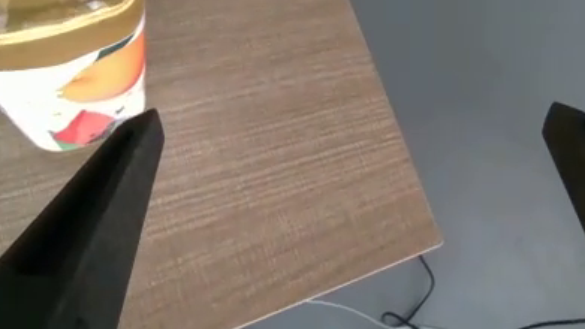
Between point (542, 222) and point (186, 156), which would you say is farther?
point (542, 222)

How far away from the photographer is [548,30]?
136.7 cm

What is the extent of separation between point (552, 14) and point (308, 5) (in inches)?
53.80

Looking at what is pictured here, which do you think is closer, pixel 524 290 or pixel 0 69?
pixel 0 69

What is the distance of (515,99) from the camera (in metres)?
1.279

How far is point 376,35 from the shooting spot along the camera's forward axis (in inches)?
48.04

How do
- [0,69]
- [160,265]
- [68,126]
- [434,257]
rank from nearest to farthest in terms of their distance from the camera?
1. [0,69]
2. [68,126]
3. [160,265]
4. [434,257]

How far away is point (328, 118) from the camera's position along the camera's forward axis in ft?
0.967

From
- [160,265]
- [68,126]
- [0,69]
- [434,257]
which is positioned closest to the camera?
[0,69]

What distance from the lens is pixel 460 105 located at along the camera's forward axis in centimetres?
122.9

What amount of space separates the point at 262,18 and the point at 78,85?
0.552 ft

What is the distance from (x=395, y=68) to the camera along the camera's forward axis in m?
1.209

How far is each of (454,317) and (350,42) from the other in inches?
37.36

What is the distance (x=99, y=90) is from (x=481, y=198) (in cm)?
115.1

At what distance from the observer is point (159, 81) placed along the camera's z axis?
0.900 ft

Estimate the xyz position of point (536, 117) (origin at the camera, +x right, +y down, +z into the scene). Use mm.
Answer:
(664, -129, 1281)

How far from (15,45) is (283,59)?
0.191m

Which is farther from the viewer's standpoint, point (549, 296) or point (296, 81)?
point (549, 296)

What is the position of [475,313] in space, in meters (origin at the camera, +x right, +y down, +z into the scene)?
(0.422, 0.343, 1.108)

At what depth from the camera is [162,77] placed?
0.904 ft

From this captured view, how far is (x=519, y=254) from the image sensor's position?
46.02 inches

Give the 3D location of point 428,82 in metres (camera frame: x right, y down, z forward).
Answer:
(0.350, -0.211, 1.222)

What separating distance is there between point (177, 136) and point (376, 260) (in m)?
0.134
